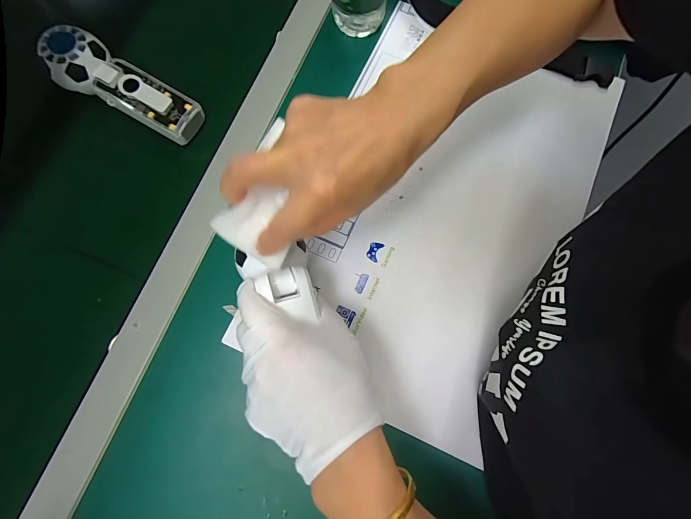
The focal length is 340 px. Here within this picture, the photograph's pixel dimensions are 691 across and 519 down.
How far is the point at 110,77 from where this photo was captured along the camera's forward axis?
0.360 m

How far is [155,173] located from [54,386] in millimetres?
317

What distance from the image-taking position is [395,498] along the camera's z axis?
0.658 ft

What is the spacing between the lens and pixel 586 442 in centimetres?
15.3

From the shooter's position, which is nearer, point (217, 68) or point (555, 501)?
point (555, 501)

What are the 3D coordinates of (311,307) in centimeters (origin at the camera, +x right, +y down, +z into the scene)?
(-2.6, 3.7, 26.2)

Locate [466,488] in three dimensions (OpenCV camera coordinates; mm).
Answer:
(104, 197, 292)

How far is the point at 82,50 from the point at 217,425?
49.5 centimetres

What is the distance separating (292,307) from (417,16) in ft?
1.249

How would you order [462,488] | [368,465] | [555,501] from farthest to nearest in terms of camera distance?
[462,488], [368,465], [555,501]

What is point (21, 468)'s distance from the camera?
37.4 centimetres

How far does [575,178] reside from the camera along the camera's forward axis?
1.233 feet

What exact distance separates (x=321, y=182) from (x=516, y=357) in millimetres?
153

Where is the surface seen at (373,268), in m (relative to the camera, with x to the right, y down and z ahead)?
(0.029, 0.009, 0.342)

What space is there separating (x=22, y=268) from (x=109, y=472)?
0.342 meters

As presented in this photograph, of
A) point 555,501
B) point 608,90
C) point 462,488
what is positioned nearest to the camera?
point 555,501

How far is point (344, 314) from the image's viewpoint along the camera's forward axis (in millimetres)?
331

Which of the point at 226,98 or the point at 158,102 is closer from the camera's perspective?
the point at 158,102

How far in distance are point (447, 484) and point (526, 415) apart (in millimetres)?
157

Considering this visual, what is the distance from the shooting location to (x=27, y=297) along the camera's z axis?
493 millimetres

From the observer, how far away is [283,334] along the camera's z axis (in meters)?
0.227

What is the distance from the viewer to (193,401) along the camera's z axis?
19.66 inches

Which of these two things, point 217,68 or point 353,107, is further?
point 217,68
